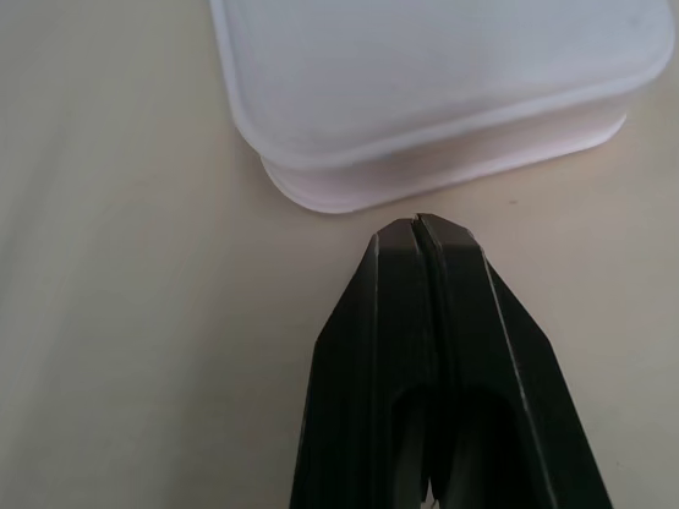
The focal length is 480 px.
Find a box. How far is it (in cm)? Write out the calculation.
Location: (430, 43)
Endpoints: (223, 67), (664, 67)
Apparent span = 664 − 223 = 441 px
Real span ≈ 9.3 cm
Distance = focal length × real span ÷ apparent span = 480 × 9.3 ÷ 441 = 10.1 cm
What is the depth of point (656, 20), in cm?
10.0
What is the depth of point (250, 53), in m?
0.104
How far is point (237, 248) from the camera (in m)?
0.108
